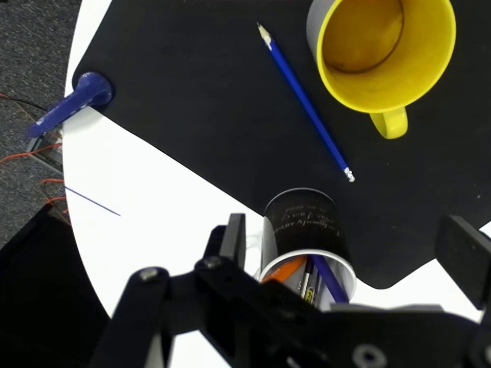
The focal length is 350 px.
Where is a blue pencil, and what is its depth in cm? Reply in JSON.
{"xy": [274, 51], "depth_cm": 29.9}
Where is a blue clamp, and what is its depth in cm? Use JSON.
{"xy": [93, 91], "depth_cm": 31.5}
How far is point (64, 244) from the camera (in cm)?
129.9
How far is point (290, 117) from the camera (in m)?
0.338
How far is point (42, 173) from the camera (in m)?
1.267
